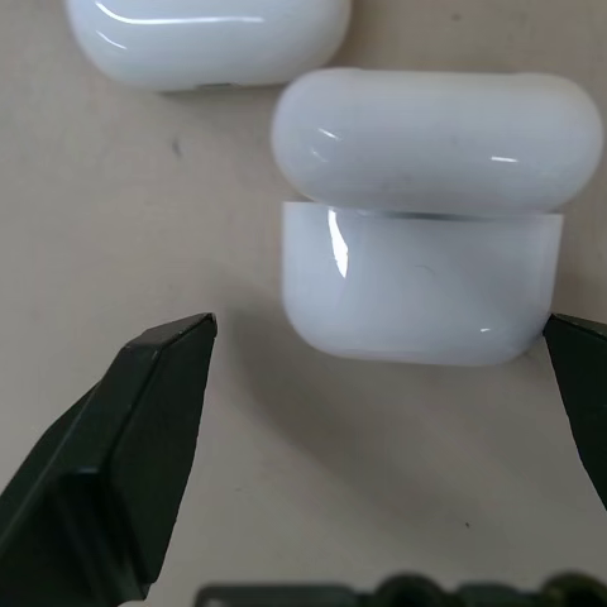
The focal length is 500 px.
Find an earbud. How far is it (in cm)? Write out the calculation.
Position in the image: (158, 44)
Opposite edges: (81, 45), (338, 45)
Size in the image = 338 − 81 = 257 px
True size ≈ 4.3 cm
Distance = focal length × true size ÷ size in the image = 500 × 4.3 ÷ 257 = 8.4 cm
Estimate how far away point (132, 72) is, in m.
0.082
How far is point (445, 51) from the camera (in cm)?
8.9
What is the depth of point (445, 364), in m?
0.091
